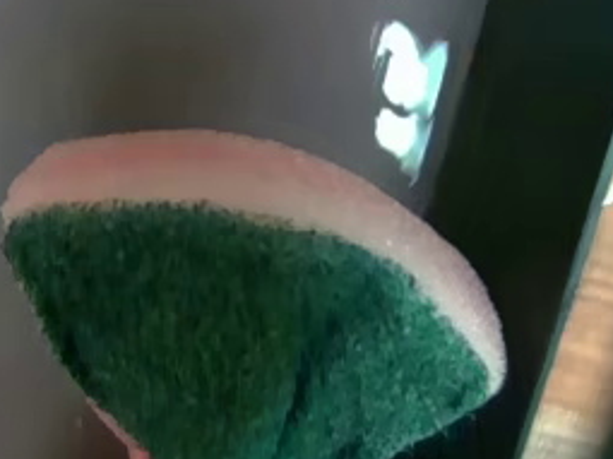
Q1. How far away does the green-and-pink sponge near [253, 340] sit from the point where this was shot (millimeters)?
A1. It's about 72mm away.

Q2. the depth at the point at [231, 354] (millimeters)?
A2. Approximately 72mm.

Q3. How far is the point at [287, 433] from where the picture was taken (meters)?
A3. 0.075m, roughly.

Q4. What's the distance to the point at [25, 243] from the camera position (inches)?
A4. About 2.8in.

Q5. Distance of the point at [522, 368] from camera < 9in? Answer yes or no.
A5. Yes.

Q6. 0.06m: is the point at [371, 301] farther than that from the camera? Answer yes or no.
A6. Yes.

